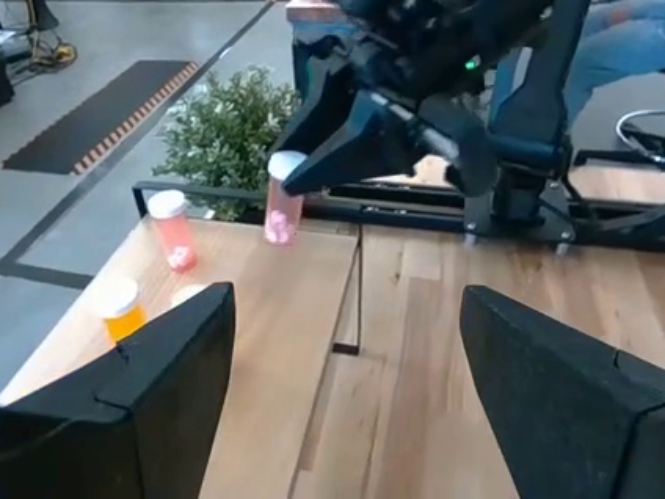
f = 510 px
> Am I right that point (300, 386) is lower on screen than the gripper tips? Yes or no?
Yes.
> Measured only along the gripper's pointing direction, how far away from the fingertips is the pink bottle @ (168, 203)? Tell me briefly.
Roughly 26.1 cm.
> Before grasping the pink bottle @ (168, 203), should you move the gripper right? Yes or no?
No
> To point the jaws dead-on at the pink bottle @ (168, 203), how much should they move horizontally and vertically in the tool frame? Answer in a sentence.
Go 11.7 cm to the left and 6.1 cm down.
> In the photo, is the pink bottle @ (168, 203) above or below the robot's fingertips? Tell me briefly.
The pink bottle @ (168, 203) appears above the robot's fingertips in the photo.
